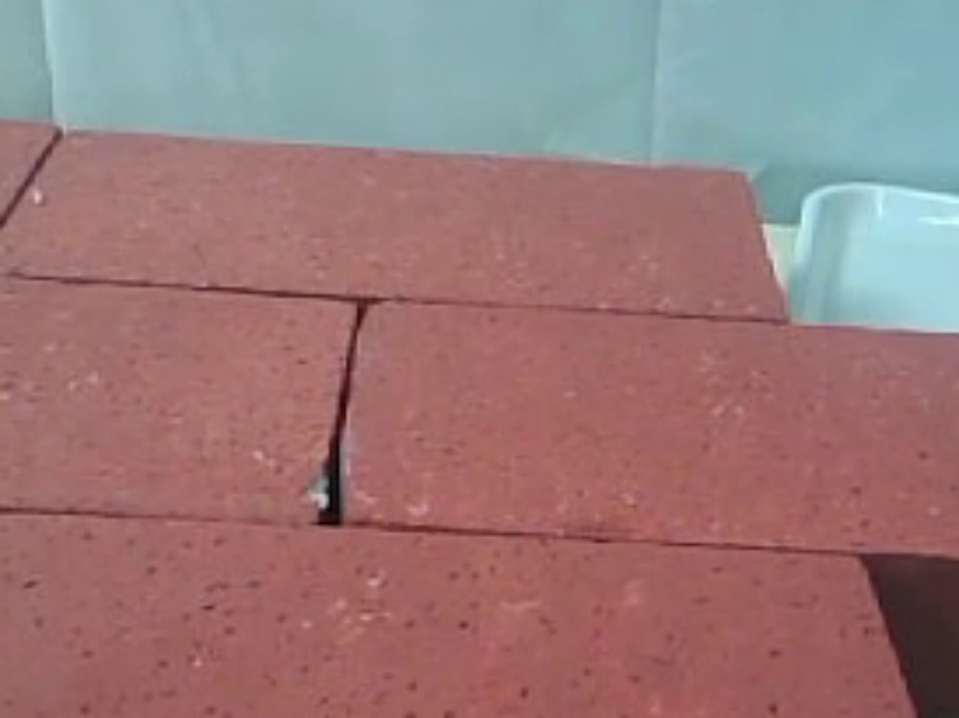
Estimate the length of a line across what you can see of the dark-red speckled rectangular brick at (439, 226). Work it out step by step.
Actual size ≈ 23.5 cm
Opposite edges: (25, 202), (766, 246)
Apparent size = √((766 - 25)² + (246 - 202)²) = 742 px
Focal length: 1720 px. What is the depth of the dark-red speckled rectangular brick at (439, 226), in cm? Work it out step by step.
Distance from the camera = focal length · actual size / apparent size = 1720 · 23.5 / 742 = 54.5 cm
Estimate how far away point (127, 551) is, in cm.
38.2
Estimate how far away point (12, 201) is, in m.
0.546
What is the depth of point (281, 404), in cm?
44.6
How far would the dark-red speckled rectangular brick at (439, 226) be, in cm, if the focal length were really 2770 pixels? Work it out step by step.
Distance from the camera = focal length · actual size / apparent size = 2770 · 23.5 / 742 = 87.7 cm
